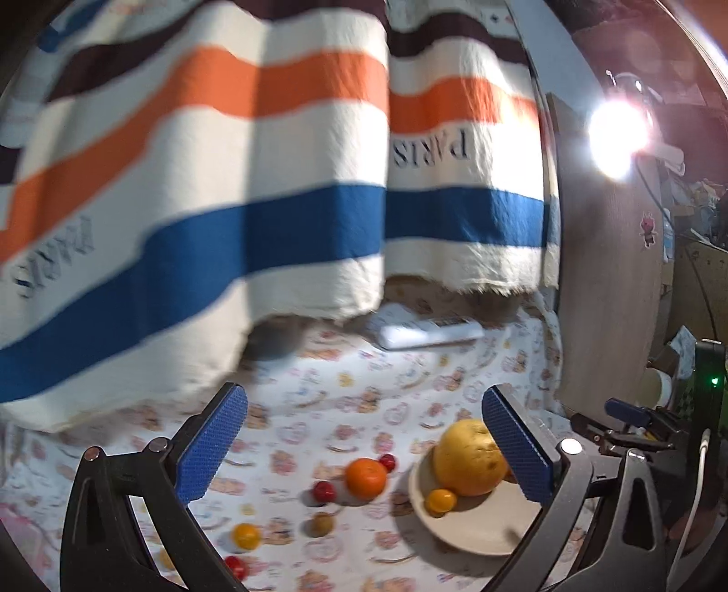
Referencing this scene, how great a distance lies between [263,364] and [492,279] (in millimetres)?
263

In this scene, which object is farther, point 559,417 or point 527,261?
point 559,417

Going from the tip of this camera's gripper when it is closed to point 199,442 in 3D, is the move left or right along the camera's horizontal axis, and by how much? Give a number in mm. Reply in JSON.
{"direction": "left", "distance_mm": 49}

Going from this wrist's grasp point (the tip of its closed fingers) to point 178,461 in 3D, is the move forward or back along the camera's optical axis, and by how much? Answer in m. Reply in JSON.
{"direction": "back", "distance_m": 0.076}

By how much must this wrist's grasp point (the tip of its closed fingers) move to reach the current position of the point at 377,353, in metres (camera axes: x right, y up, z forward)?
(0.017, -0.021, 0.184)

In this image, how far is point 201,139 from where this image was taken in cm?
14.1

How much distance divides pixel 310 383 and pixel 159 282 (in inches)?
7.37

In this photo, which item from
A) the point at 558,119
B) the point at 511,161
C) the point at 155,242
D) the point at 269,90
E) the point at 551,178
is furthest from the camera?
the point at 558,119

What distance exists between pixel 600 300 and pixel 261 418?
514mm

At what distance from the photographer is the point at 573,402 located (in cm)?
37.4

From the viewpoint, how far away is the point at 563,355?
0.403 meters

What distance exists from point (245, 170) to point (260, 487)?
0.326 m

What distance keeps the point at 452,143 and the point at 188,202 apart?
265mm

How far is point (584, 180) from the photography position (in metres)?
0.324

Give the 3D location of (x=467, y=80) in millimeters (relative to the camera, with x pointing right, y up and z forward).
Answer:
(119, 255, 227)

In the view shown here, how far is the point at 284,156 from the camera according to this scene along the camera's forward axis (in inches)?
8.18

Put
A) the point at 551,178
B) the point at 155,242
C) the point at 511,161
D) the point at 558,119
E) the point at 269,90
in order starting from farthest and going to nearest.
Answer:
the point at 558,119, the point at 551,178, the point at 511,161, the point at 269,90, the point at 155,242

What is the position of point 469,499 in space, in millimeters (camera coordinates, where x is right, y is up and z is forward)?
(114, -208, 230)

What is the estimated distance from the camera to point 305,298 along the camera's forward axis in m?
0.235

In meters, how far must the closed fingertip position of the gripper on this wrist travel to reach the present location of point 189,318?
0.114

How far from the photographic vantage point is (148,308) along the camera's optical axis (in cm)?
14.3

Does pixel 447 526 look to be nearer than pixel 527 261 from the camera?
Yes

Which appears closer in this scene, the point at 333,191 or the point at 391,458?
the point at 333,191

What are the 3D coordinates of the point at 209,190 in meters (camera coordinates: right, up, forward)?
(-0.103, 0.076, 0.157)

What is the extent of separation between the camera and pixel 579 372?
0.369m

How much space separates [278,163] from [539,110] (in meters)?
0.350

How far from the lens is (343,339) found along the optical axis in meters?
0.342
